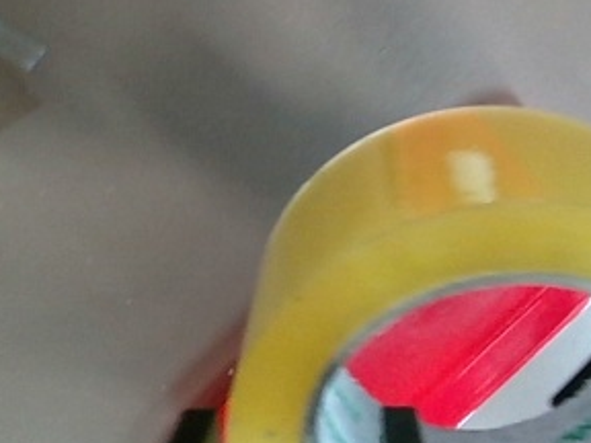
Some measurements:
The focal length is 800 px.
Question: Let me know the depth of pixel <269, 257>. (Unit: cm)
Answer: Estimated at 19.3 centimetres.

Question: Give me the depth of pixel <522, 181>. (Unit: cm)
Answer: The camera is 15.4 centimetres from pixel <522, 181>.

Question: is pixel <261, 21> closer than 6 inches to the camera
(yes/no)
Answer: no

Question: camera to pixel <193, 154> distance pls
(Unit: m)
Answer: Somewhere near 0.392 metres.

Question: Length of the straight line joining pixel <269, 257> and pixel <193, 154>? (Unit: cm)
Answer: roughly 20.8 centimetres

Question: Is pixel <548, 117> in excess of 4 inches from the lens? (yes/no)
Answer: yes

